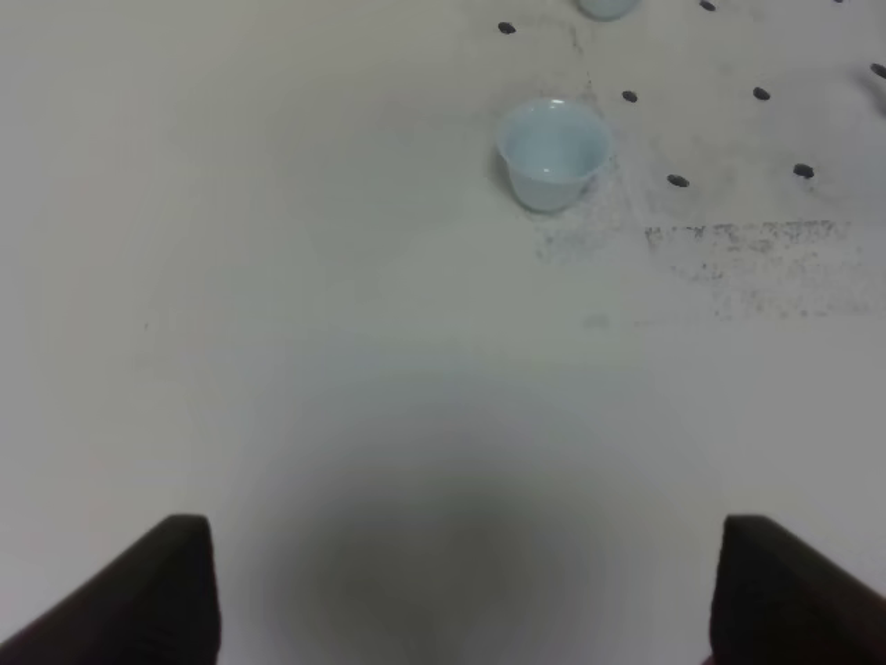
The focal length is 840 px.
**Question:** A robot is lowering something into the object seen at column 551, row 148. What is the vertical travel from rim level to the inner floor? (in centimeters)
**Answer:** 3

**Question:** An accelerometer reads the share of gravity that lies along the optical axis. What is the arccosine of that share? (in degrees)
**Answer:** 33

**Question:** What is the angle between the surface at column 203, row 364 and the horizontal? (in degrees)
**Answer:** 0

